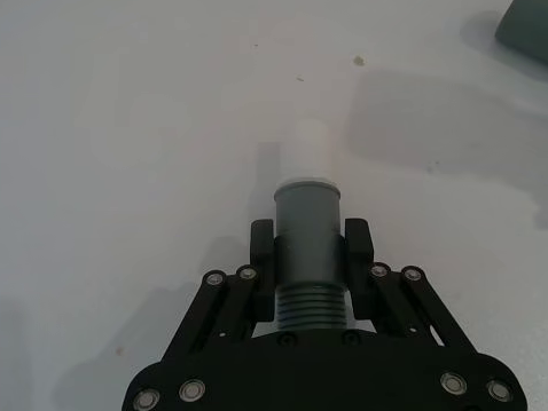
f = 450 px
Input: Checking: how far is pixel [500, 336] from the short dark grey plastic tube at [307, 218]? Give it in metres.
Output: 0.086 m
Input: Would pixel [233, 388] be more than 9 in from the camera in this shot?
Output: No
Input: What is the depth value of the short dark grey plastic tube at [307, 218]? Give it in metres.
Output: 0.163 m
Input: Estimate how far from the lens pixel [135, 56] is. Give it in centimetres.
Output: 22.5 cm
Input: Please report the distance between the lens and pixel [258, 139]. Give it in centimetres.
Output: 20.4 cm
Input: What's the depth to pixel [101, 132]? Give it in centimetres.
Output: 20.7 cm
